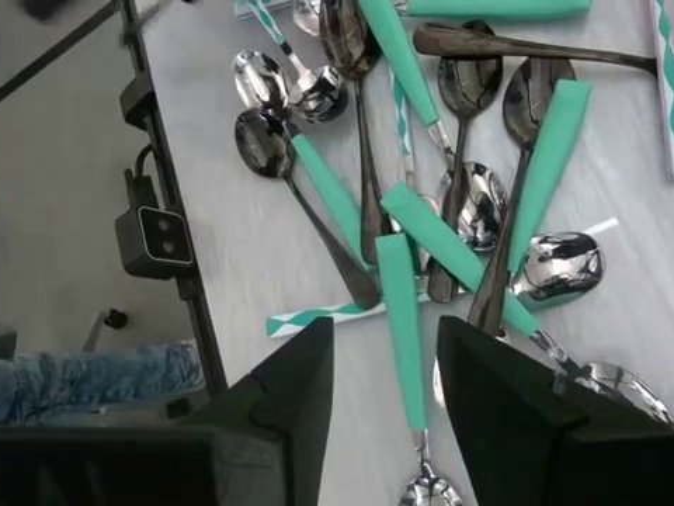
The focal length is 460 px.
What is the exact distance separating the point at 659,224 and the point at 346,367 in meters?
0.194

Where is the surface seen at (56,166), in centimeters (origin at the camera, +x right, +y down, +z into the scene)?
(-108.8, -33.5, 176.1)

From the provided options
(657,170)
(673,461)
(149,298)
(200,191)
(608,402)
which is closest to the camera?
(673,461)

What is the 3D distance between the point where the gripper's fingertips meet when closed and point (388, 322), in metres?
0.161

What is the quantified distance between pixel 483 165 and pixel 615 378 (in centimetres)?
13.7

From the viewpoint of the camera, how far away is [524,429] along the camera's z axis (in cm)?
6.5

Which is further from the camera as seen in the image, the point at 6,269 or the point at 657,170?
the point at 6,269

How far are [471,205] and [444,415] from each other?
12.3 cm

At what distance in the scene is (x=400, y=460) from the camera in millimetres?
269

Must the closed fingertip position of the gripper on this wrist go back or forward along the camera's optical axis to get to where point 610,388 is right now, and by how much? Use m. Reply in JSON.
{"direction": "forward", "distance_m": 0.115}

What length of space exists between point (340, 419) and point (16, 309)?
74.97 inches

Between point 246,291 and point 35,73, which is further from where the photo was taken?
point 35,73

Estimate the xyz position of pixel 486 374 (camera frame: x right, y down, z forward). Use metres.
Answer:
(0.026, 0.021, 0.077)

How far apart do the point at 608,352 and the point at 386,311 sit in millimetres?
119

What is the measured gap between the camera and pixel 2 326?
111.4 centimetres

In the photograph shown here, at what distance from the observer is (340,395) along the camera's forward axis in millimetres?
290

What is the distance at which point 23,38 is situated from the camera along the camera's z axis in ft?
6.544

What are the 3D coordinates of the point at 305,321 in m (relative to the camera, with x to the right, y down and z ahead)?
(-0.020, 0.044, 0.295)

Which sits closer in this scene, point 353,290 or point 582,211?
point 582,211

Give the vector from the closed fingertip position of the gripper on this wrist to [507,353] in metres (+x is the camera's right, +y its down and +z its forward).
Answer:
(0.020, -0.001, -0.027)

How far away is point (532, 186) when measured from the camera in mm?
251

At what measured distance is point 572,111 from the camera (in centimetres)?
24.8

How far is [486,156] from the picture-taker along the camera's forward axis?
0.276 meters

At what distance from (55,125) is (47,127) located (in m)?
0.051

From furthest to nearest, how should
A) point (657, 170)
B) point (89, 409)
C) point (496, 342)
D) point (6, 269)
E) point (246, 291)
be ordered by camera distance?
point (6, 269) > point (89, 409) > point (246, 291) > point (657, 170) > point (496, 342)

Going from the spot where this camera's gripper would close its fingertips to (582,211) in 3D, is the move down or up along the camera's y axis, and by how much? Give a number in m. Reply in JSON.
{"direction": "up", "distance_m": 0.042}

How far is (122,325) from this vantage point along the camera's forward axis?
148.8 cm
